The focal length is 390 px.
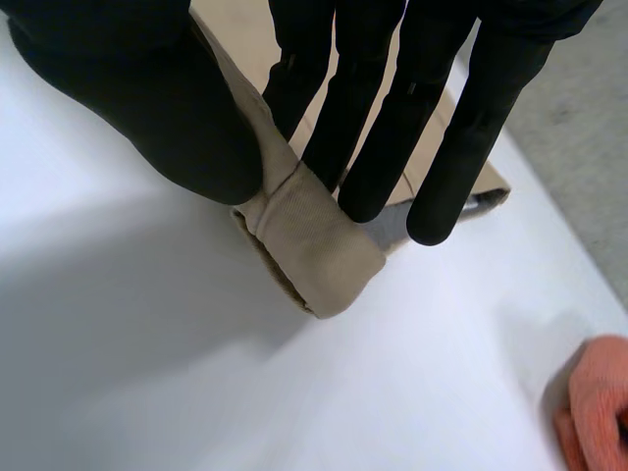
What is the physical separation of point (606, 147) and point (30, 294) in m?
0.662

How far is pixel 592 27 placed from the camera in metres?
0.513

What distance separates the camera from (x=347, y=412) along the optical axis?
0.617ft

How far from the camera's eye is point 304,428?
0.171 m

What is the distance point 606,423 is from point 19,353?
320 mm

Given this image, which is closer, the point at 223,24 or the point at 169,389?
the point at 169,389

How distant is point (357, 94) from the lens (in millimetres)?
133

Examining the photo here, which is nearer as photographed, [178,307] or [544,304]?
[178,307]

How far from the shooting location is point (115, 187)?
16.9cm

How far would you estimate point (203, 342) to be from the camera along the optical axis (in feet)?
0.528

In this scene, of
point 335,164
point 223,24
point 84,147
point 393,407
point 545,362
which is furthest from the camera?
point 545,362

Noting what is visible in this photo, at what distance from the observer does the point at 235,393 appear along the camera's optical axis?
0.523 ft

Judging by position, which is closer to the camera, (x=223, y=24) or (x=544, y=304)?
(x=223, y=24)

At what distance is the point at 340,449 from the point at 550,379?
238mm

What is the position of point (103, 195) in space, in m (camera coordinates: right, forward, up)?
(-0.088, 0.164, 0.016)

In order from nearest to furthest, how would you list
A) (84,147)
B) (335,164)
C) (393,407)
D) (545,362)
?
(335,164), (84,147), (393,407), (545,362)

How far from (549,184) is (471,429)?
48.4 cm

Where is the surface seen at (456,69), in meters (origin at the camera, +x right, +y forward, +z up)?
(0.226, 0.595, 0.253)

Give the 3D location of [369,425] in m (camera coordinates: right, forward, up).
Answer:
(0.029, 0.192, -0.097)

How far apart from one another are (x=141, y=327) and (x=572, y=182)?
0.627 m

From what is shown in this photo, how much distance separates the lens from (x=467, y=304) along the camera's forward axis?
29.6 cm

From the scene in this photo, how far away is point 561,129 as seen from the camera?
1.841 ft

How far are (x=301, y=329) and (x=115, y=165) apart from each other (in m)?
0.117
